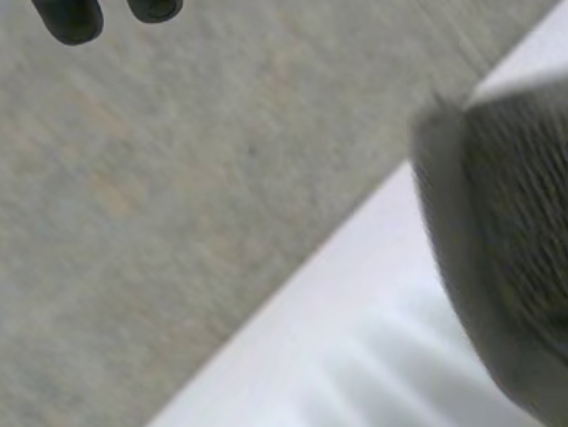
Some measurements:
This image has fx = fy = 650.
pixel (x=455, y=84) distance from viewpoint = 57.2 cm
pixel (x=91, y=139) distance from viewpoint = 51.4 cm
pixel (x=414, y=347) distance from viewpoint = 31.7 cm
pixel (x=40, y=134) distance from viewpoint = 50.7 cm
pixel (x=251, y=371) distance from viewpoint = 45.7 cm
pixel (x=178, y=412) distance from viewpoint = 50.8 cm
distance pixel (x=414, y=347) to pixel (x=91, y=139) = 31.4 cm
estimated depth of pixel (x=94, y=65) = 51.0 cm
